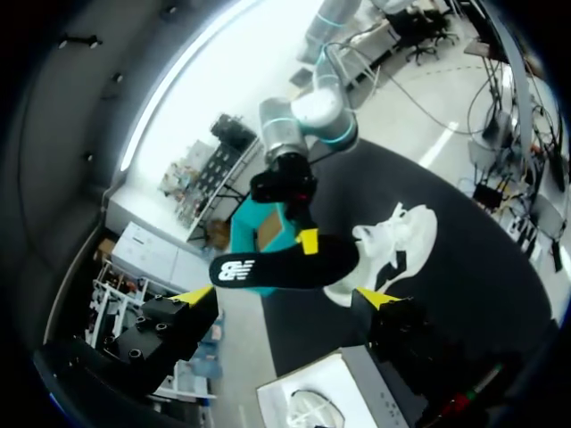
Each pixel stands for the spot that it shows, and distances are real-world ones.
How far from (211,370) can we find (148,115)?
12.239 feet

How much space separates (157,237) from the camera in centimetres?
279.0

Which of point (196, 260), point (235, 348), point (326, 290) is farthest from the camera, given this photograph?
point (196, 260)

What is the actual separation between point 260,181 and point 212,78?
304.0 centimetres

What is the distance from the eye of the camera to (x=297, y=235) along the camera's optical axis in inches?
12.60

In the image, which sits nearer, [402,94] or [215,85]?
[402,94]

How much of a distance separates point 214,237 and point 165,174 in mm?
1531

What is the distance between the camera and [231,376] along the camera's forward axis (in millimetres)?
1556

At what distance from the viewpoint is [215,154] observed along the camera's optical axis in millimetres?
2600

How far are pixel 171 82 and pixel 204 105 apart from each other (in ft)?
2.574

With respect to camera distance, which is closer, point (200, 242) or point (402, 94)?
point (402, 94)

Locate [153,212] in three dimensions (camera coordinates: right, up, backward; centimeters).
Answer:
(-250.5, 11.7, -295.3)

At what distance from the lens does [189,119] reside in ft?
8.135

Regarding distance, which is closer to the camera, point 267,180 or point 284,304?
point 267,180

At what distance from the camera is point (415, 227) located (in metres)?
0.318

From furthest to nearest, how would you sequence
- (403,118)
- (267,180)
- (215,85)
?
(215,85)
(403,118)
(267,180)

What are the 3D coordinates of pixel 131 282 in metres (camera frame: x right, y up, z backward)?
(-2.369, -0.975, -2.053)

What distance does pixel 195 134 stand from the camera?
104.37 inches

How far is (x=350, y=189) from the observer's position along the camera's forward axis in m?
0.608

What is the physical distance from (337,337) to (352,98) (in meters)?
3.275

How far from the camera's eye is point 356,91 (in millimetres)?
2531

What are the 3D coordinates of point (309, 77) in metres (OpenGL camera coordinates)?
(0.350, 2.117, -2.218)

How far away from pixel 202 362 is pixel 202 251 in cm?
201.0
